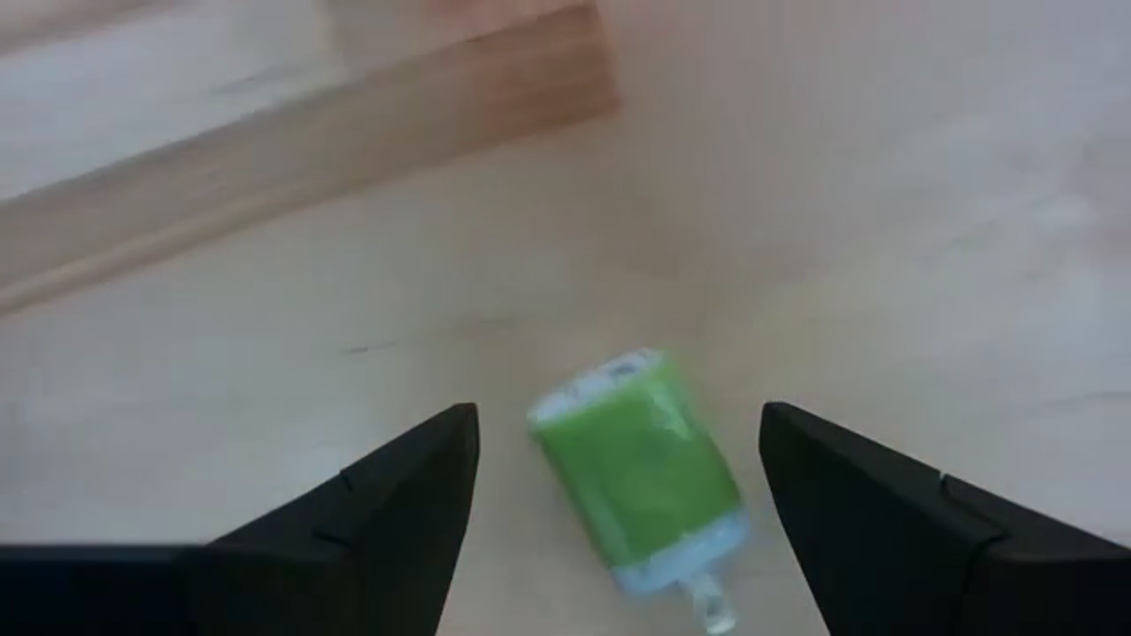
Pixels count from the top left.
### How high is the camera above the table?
~12.2 cm

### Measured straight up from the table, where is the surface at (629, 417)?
~2.8 cm

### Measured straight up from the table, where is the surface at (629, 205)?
~0.0 cm

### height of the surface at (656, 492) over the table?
~2.9 cm

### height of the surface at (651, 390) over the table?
~2.7 cm

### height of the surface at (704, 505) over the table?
~2.9 cm

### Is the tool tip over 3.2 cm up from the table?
no

